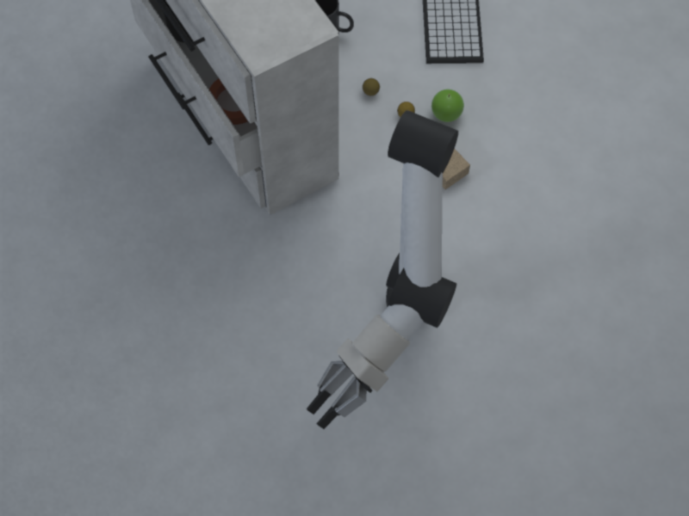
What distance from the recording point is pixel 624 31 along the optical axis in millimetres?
2741

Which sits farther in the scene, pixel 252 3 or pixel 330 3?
pixel 330 3

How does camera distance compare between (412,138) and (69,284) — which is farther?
(69,284)

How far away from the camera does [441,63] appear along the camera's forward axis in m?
2.695

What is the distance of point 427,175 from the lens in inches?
71.68

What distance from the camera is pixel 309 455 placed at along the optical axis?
228.8 centimetres

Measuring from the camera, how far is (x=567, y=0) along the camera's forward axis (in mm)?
2781

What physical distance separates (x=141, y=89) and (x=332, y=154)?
50.4 centimetres

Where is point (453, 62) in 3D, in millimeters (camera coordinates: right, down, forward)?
(246, -442, 2693)

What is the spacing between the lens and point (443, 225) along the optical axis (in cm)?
251.3

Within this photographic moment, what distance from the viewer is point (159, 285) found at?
2.449m

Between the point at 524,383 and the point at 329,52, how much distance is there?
2.477ft

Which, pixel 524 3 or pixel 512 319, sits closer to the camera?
pixel 512 319

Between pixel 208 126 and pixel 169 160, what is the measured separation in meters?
0.235

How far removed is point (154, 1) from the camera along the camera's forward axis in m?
2.500

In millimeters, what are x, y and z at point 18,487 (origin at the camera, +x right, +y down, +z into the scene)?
(-616, 434, 2259)

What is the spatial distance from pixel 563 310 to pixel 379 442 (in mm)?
469
